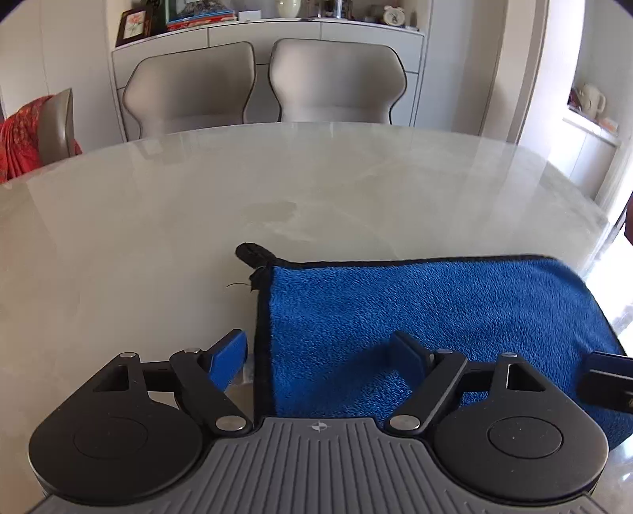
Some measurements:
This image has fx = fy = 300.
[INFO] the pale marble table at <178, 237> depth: 230 mm
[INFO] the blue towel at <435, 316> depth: 171 mm
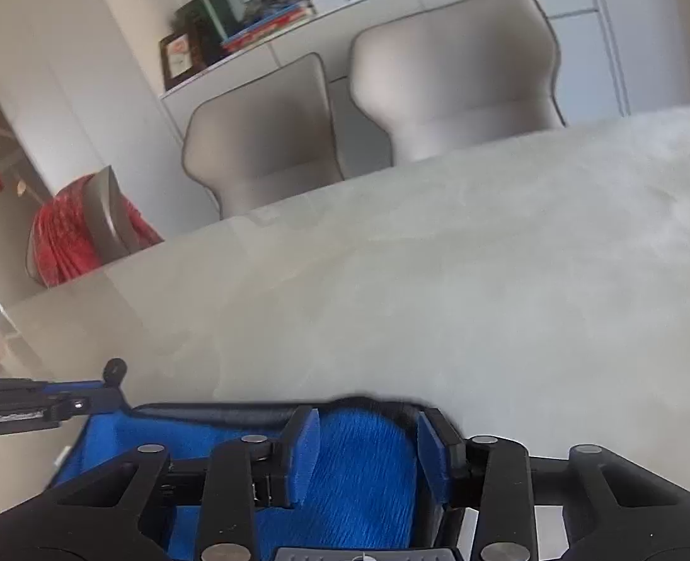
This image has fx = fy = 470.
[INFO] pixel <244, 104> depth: 1069 mm
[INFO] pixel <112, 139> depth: 1395 mm
